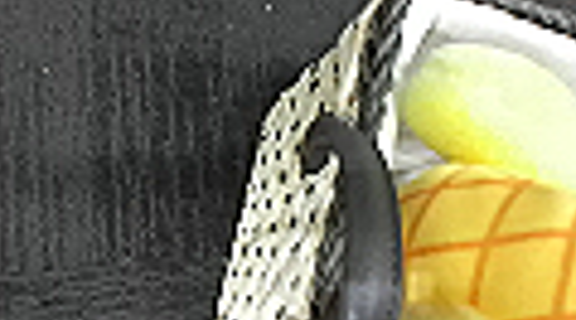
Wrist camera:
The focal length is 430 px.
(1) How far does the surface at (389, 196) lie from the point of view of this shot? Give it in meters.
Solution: About 0.124 meters.
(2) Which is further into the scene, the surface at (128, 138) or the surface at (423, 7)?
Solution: The surface at (128, 138).
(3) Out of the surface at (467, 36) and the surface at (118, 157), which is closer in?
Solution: The surface at (467, 36).
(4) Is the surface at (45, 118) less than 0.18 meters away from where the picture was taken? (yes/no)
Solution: No.
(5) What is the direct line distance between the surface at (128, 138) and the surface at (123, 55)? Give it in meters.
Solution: About 0.059 meters.
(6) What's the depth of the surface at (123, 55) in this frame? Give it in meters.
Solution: About 0.312 meters.
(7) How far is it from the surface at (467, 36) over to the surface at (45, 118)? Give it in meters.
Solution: About 0.255 meters.
